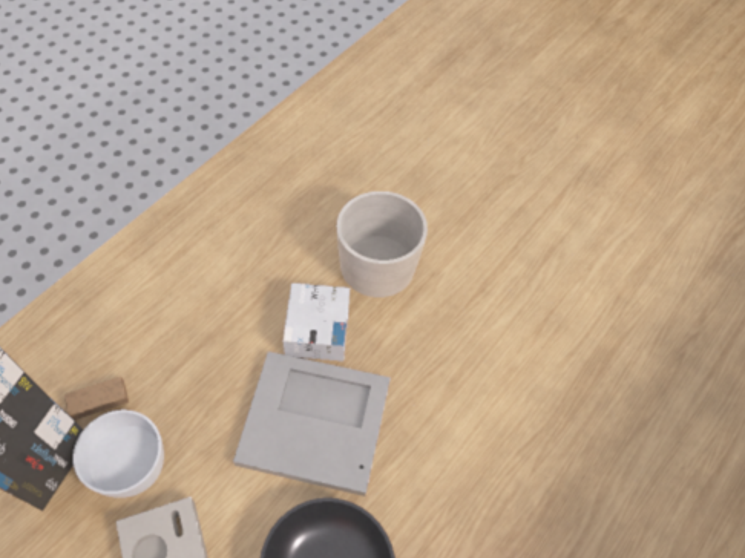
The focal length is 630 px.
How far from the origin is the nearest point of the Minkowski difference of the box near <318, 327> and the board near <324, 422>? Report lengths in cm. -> 0.4
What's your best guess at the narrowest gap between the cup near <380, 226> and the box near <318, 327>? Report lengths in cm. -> 1.5
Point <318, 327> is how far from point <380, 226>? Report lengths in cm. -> 14.0
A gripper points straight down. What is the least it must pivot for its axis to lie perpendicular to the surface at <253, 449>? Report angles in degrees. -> 0
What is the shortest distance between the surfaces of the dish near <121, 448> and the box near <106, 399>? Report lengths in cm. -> 2.0
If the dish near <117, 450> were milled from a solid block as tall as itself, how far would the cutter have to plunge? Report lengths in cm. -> 2.4
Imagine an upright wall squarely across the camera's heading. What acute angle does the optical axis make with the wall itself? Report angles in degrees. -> 34
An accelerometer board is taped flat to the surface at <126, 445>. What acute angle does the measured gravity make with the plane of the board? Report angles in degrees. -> 90
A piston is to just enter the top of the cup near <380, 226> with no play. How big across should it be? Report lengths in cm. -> 7.7
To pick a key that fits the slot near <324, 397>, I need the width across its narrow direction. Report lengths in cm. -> 4.2
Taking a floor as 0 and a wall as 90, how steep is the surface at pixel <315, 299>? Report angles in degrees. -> 0
